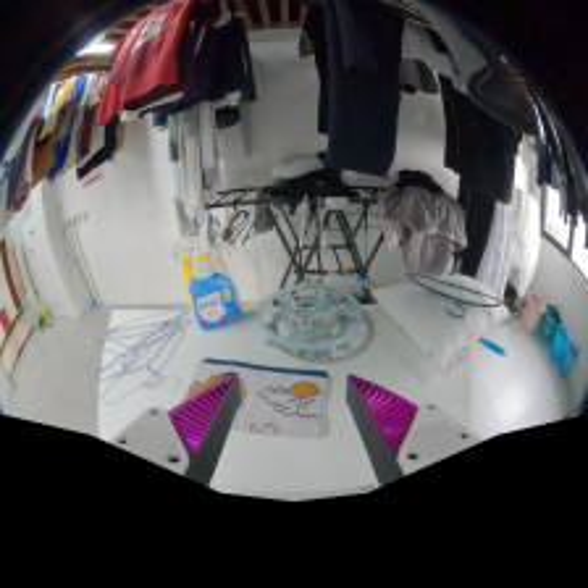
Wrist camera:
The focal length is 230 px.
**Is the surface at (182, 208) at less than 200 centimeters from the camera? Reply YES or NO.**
YES

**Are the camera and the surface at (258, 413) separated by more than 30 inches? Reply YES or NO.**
NO

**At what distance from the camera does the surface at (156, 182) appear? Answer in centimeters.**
143.8 centimeters

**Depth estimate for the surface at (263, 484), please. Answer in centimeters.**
32.2 centimeters

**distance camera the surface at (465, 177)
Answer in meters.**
0.902 meters

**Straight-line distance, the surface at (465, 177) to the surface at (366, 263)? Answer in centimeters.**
86.5 centimeters

